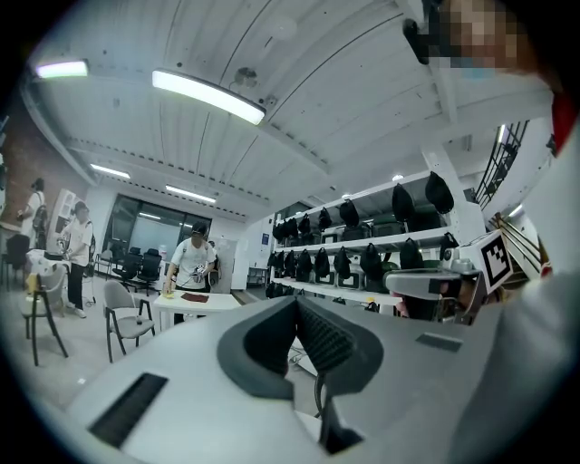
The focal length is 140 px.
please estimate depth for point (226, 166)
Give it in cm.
231.2 centimetres
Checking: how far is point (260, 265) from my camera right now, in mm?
4998 millimetres
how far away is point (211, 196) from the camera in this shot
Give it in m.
3.467 metres
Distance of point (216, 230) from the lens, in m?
4.289 metres
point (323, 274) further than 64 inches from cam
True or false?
false
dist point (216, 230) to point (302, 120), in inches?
164.4 inches
